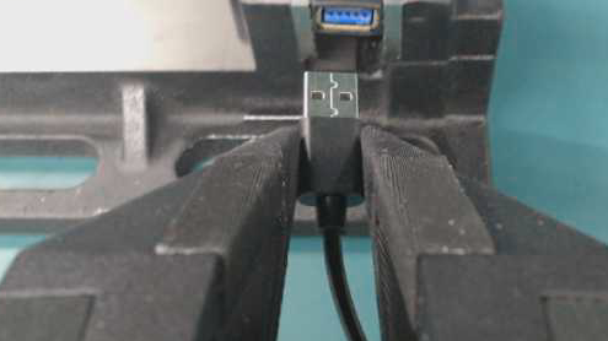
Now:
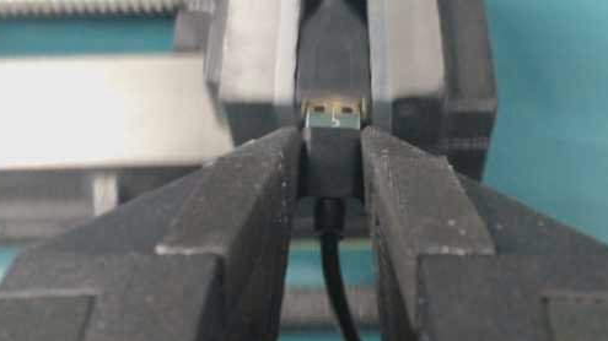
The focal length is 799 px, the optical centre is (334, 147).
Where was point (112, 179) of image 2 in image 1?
[140, 89]
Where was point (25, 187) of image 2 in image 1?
[59, 94]
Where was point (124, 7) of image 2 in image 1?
out of view
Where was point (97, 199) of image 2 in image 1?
[126, 109]
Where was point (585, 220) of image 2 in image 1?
[588, 140]
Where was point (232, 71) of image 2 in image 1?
out of view
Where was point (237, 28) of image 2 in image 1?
out of view
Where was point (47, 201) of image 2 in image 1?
[79, 110]
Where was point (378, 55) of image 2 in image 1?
out of view
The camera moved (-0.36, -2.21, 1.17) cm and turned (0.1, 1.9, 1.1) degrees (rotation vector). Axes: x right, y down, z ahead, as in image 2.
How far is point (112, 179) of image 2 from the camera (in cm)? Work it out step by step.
In image 1: (140, 89)
Lens distortion: small
Without the rotation = (140, 89) rotated by (-0.1, -1.9, -1.1) degrees = (111, 94)
Disparity in y = 94 - 179 = -85 px
Pixels from centre = 94 - 147 = -53 px
Depth = (focal length * move down - pixels from centre * move ahead) / disparity = (799 * (-2.21) - (-53) * 1.17) / (-85) = (-1765.79 - (-62.01)) / (-85) = -1703.78 / (-85) = 20.0 cm
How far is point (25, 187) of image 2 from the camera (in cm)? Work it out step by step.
In image 1: (59, 94)
Lens distortion: small
Without the rotation = (59, 94) rotated by (-0.1, -1.9, -1.1) degrees = (28, 100)
Disparity in y = 100 - 187 = -87 px
Pixels from centre = 100 - 147 = -47 px
Depth = (focal length * move down - pixels from centre * move ahead) / disparity = (799 * (-2.21) - (-47) * 1.17) / (-87) = (-1765.79 - (-54.99)) / (-87) = -1710.8 / (-87) = 19.7 cm
